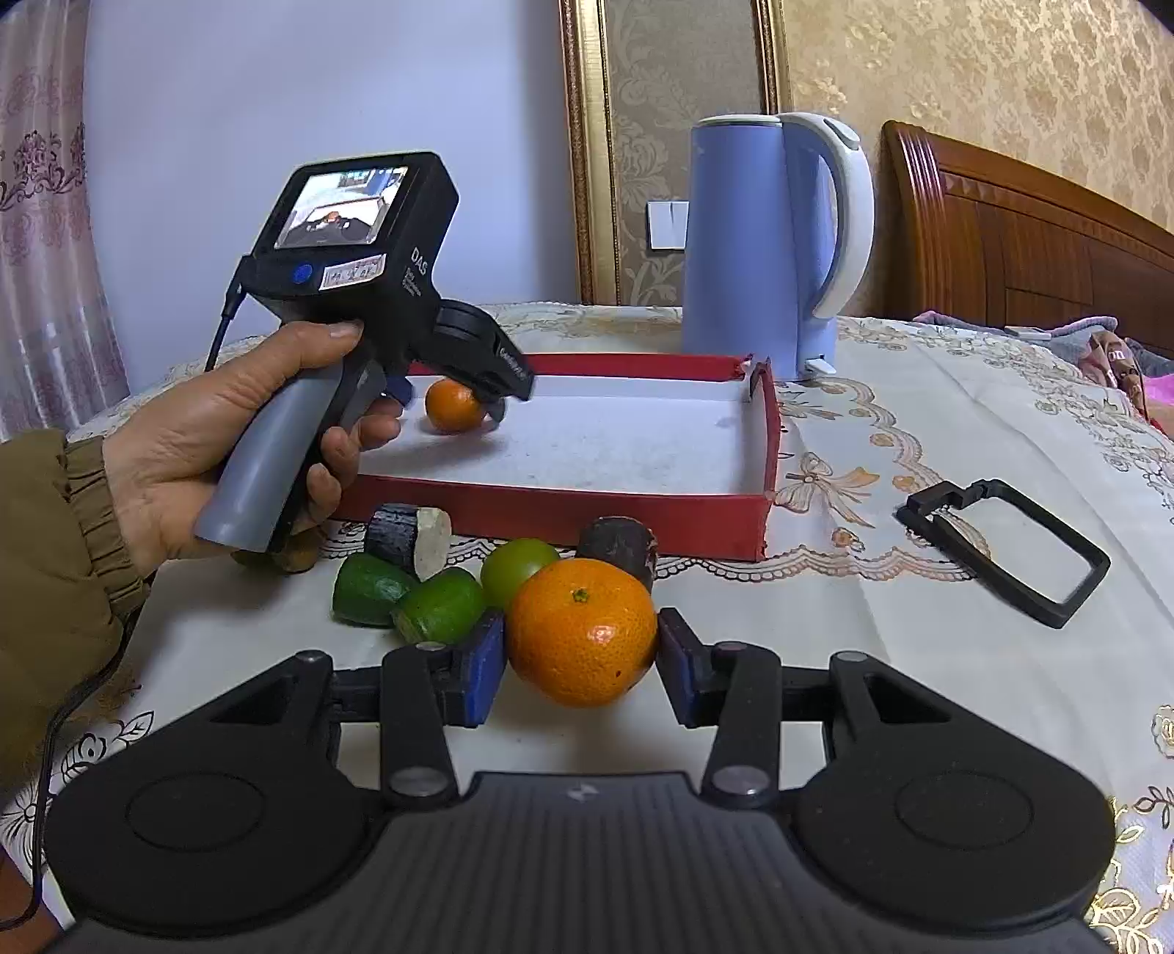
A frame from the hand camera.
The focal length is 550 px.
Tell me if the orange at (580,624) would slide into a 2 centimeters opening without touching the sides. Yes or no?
no
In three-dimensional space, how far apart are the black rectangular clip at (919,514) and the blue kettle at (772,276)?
about 24 centimeters
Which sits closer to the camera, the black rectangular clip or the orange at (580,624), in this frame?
the orange
